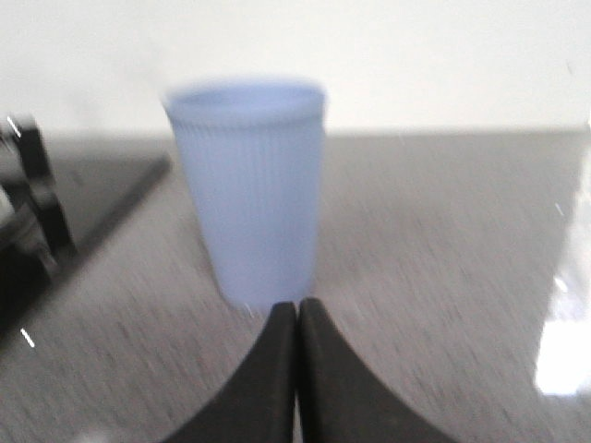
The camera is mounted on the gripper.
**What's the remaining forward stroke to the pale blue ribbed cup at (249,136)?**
about 9.9 cm

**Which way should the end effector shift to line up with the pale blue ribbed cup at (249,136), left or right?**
left

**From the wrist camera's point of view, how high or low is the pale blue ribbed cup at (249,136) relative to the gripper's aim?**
3.2 cm up

